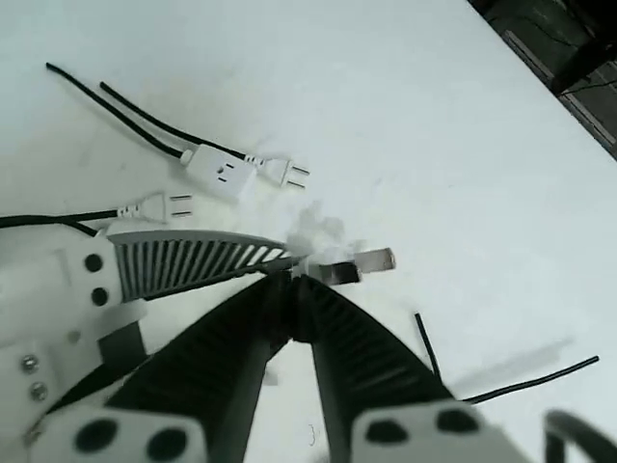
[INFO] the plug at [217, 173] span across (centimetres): 3
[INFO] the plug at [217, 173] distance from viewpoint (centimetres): 33
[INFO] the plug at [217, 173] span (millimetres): 56
